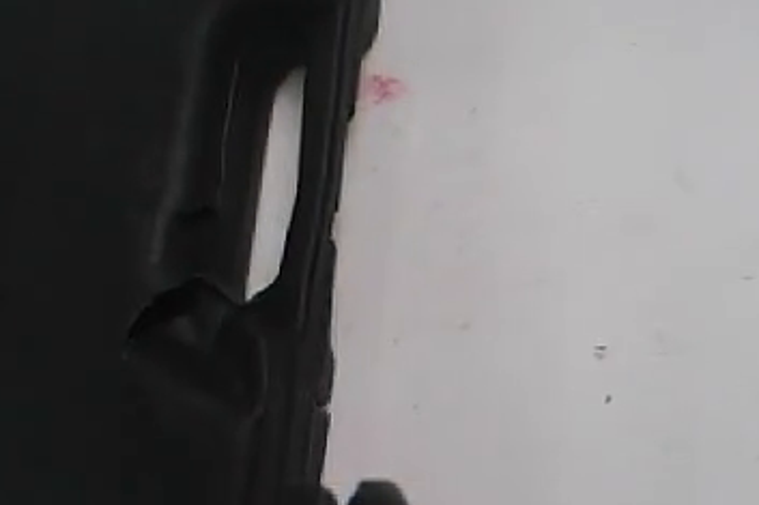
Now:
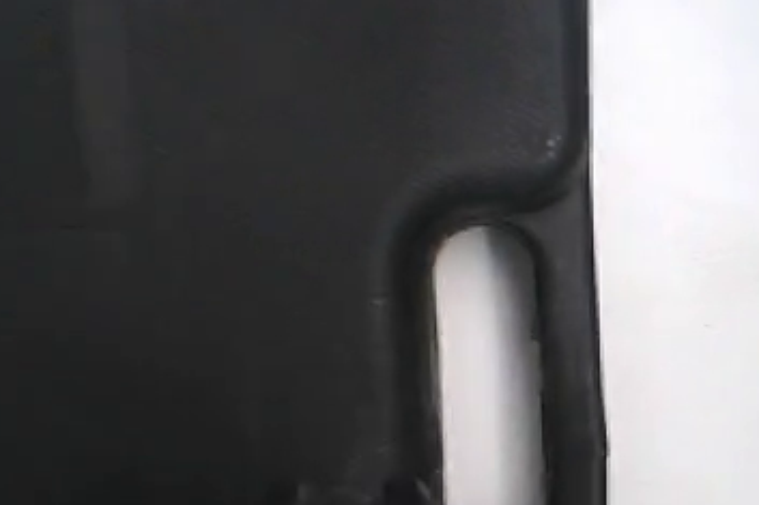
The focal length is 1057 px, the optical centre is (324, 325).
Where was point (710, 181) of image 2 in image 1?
out of view
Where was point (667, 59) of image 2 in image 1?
out of view
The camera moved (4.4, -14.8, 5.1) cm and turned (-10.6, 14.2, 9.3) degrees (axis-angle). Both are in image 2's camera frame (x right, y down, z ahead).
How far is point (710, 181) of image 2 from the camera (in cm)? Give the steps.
Same point in image 1: out of view, so can't triangulate
Depth by eye ≈ 27.5 cm
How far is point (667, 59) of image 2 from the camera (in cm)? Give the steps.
Same point in image 1: out of view, so can't triangulate
Depth by eye ≈ 27.3 cm
